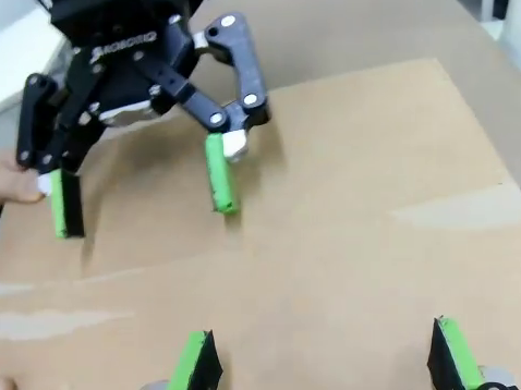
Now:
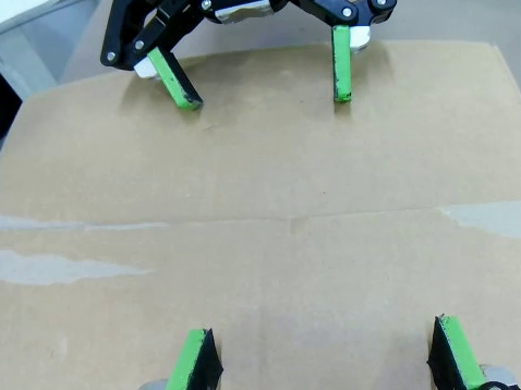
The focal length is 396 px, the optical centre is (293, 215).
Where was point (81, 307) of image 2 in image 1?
[77, 354]
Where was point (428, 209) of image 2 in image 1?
[378, 222]
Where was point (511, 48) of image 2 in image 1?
[465, 60]
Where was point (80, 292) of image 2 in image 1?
[75, 340]
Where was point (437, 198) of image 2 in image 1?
[386, 210]
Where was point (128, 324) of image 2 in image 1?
[118, 363]
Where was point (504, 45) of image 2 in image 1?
[457, 58]
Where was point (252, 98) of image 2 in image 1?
hidden
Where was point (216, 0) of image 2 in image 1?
moved
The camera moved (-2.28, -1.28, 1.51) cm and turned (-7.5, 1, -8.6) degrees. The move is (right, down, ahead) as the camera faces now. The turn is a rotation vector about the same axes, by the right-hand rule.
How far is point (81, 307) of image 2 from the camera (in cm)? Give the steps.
Same point in image 1: (77, 354)
Lens distortion: too large to triangulate
Depth ≈ 16.6 cm
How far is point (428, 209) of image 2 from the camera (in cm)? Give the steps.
Same point in image 1: (378, 222)
Lens distortion: too large to triangulate
Depth ≈ 17.3 cm
